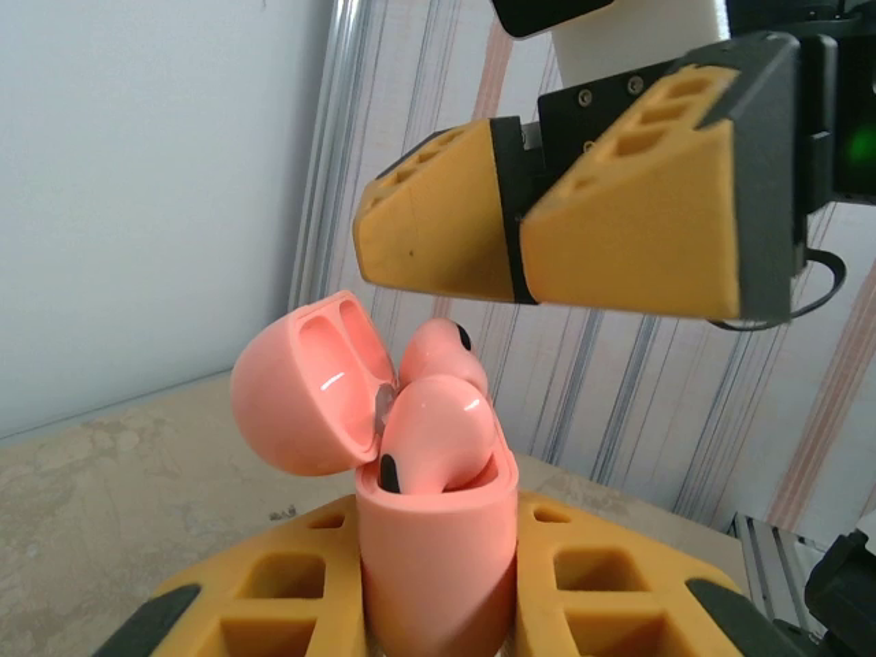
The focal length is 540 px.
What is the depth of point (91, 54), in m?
0.57
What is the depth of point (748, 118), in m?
0.09
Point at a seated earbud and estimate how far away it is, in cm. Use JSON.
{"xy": [440, 348], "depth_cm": 8.7}
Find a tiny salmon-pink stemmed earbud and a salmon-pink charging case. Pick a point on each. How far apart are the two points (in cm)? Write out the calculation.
Tiny salmon-pink stemmed earbud: at (440, 437), depth: about 7.3 cm
Salmon-pink charging case: at (308, 379), depth: about 7.6 cm
Difference in the image plane: about 2.0 cm
Depth difference = 7.6 - 7.3 = 0.3 cm
Total distance = sqrt(difference in the image plane^2 + depth difference^2) = sqrt(2.0^2 + 0.3^2) = 2.0 cm
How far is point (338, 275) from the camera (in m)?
0.91
